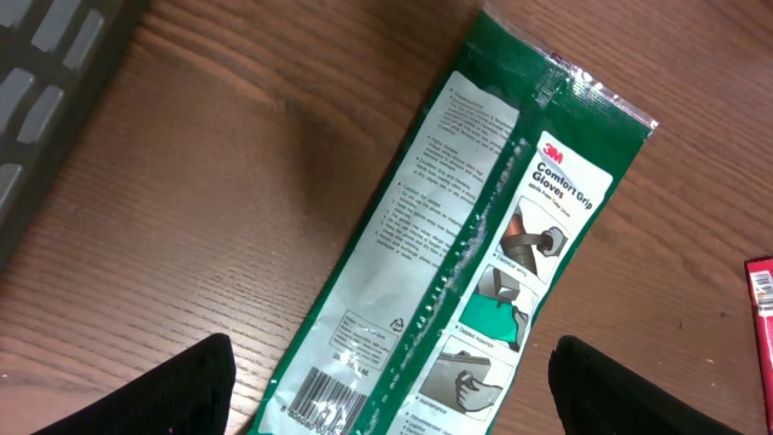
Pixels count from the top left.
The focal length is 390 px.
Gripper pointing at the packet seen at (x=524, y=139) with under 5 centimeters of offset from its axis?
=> No.
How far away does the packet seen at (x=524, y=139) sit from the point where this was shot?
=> 24.4 centimeters.
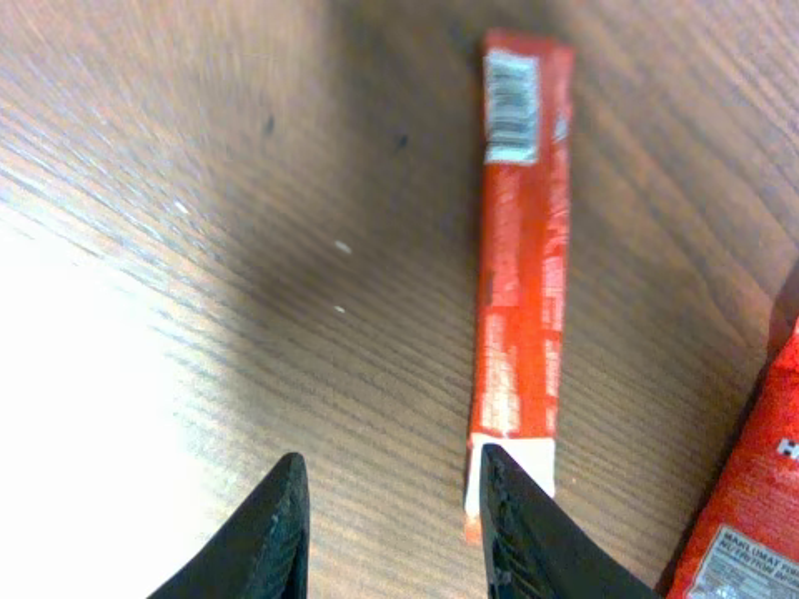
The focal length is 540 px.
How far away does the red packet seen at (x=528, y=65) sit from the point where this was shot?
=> 16.4 centimeters.
